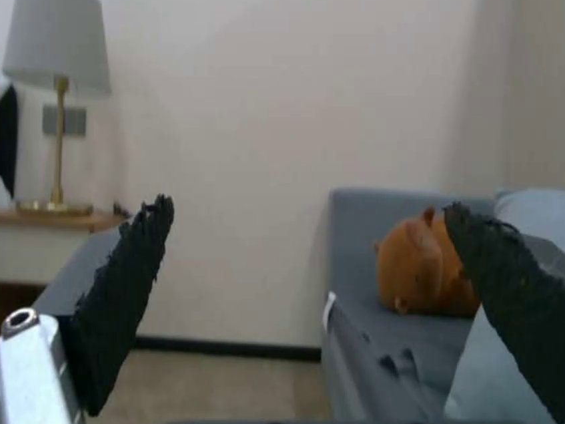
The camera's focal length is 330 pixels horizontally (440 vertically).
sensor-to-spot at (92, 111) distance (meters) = 1.4
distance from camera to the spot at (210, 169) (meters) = 1.4
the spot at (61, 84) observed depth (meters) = 1.2
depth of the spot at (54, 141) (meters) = 1.4
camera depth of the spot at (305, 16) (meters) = 1.4
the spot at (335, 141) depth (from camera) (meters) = 1.4
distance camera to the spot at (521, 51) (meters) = 1.4
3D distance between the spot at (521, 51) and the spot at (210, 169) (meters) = 1.4
